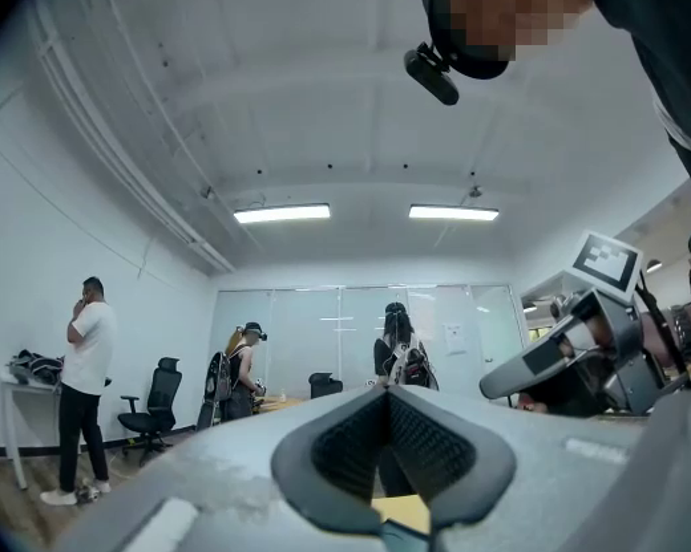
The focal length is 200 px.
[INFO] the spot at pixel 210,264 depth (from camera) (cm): 323
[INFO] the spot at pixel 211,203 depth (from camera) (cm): 238
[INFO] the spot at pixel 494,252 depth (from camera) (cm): 295
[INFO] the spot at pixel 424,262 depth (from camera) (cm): 301
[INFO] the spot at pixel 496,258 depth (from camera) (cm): 291
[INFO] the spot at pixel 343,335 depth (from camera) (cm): 267
